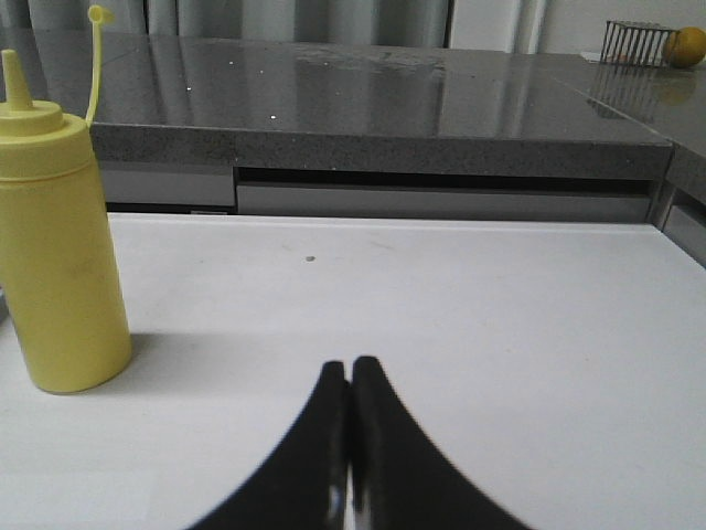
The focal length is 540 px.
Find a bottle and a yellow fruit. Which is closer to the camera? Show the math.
Bottle: pixel (62, 243), depth ~ 30.0 cm
Yellow fruit: pixel (686, 46), depth ~ 96.1 cm
Compare the depths: 30.0 < 96.1
Answer: bottle
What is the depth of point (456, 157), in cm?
55.3
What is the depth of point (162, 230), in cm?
55.0
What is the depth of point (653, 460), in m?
0.318
